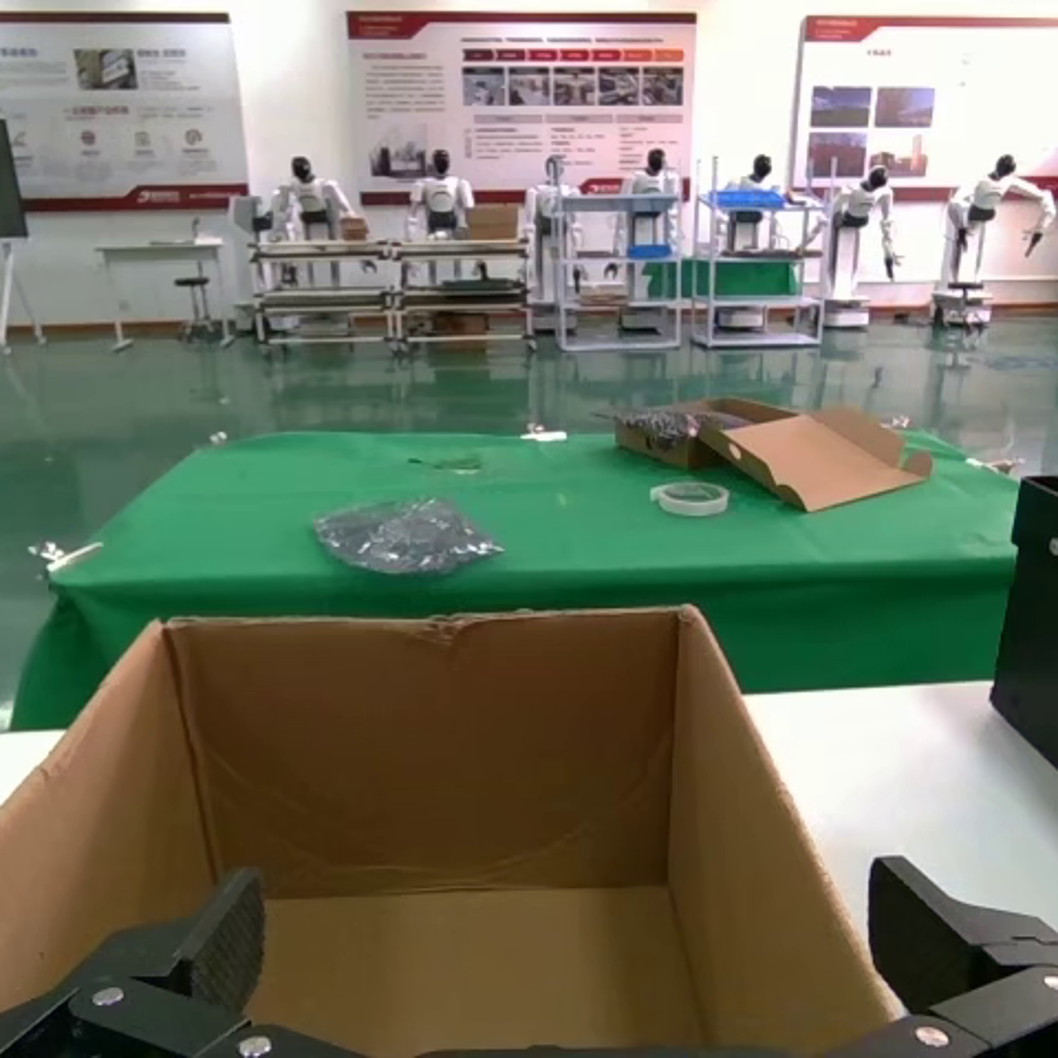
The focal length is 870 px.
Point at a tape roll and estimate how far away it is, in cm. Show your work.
Location: (691, 499)
Edges: (651, 499), (728, 499)
Size in the image = 728 - 651 = 77 px
Real size ≈ 9.6 cm
Distance = focal length · real size / size in the image = 870 · 9.6 / 77 = 108.5 cm
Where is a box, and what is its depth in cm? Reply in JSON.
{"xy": [435, 752], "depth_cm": 40.9}
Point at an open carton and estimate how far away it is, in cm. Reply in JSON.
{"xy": [807, 452], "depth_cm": 117.6}
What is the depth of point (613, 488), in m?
1.15
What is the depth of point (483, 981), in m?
0.39
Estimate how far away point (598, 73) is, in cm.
712.0
